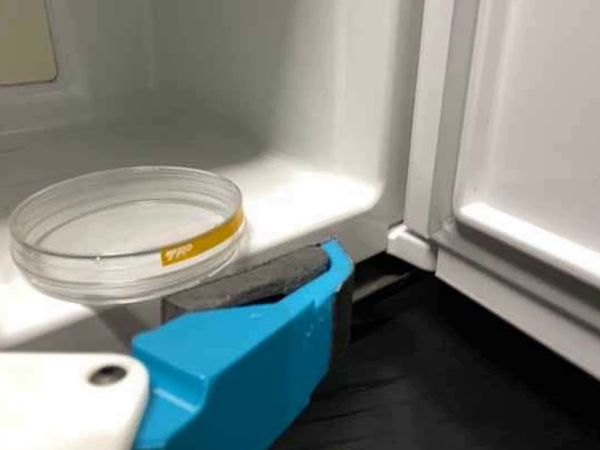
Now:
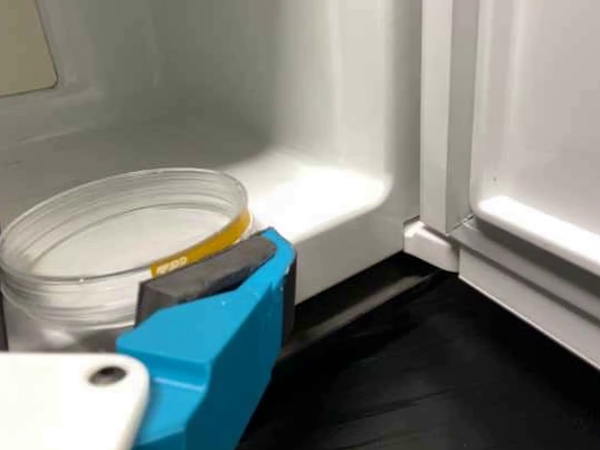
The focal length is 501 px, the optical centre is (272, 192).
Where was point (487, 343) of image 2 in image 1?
[456, 337]
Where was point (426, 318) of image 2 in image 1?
[402, 315]
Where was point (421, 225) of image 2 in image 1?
[404, 228]
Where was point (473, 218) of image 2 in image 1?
[454, 222]
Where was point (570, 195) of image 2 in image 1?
[539, 204]
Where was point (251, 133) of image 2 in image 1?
[247, 138]
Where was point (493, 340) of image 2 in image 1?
[461, 335]
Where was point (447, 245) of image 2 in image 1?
[426, 246]
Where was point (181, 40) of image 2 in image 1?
[182, 47]
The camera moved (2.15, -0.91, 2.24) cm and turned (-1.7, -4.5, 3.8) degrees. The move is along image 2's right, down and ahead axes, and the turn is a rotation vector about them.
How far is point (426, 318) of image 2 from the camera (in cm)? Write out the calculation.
Same point in image 1: (402, 315)
Lens distortion: small
Without the rotation = (402, 315) rotated by (1.7, 4.5, -3.8) degrees = (452, 292)
Disparity in x = 452 - 426 = 26 px
Pixels from centre = 452 - 272 = 180 px
Depth = (focal length * move right - pixels from centre * move ahead) / disparity = (501 * 2.15 - 180 * 2.24) / 26 = (1077.15 - 403.2) / 26 = 673.95 / 26 = 25.9 cm
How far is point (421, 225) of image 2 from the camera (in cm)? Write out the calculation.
Same point in image 1: (404, 228)
Lens distortion: small
Without the rotation = (404, 228) rotated by (1.7, 4.5, -3.8) degrees = (448, 203)
Disparity in x = 448 - 421 = 27 px
Pixels from centre = 448 - 272 = 176 px
Depth = (focal length * move right - pixels from centre * move ahead) / disparity = (501 * 2.15 - 176 * 2.24) / 27 = (1077.15 - 394.24) / 27 = 682.91 / 27 = 25.3 cm
